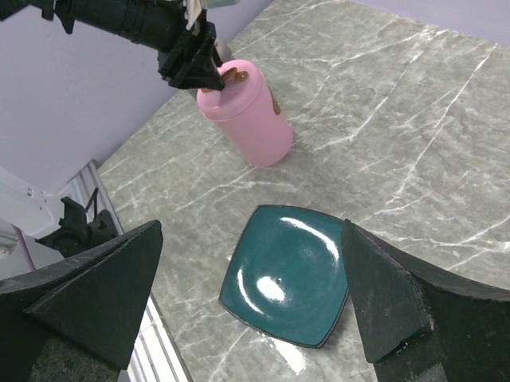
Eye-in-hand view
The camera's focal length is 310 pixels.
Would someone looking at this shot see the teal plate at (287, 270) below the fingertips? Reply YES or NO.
YES
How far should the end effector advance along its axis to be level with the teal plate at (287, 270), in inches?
5 inches
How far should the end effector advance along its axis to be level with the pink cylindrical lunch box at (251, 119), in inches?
12 inches
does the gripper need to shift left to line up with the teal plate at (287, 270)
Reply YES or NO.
NO
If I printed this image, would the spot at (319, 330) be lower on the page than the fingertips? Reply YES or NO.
YES
